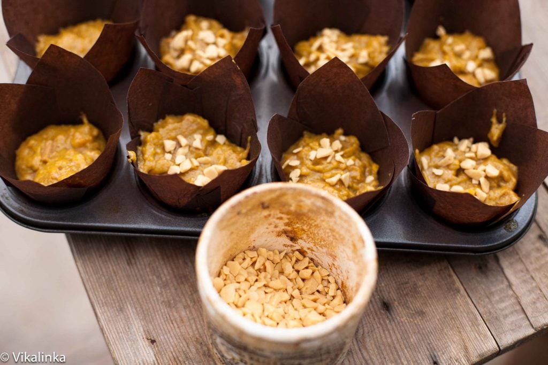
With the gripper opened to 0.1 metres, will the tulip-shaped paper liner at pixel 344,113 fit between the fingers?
yes
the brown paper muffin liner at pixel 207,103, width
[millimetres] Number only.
78
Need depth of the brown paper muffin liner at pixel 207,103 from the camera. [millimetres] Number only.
505
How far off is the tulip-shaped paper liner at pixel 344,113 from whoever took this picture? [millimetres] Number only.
501
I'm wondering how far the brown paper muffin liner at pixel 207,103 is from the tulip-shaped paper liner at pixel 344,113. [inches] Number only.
3.3
